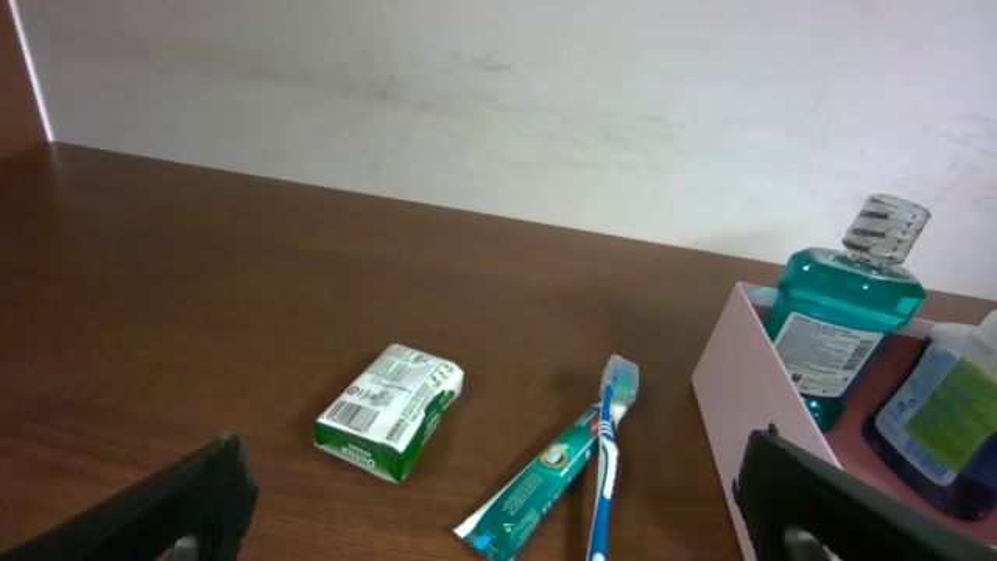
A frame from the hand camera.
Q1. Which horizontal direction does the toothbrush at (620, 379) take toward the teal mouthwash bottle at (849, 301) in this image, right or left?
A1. right

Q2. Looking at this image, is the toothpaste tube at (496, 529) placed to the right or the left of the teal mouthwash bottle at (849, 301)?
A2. left

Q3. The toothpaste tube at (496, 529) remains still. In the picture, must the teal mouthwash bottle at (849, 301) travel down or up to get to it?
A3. down

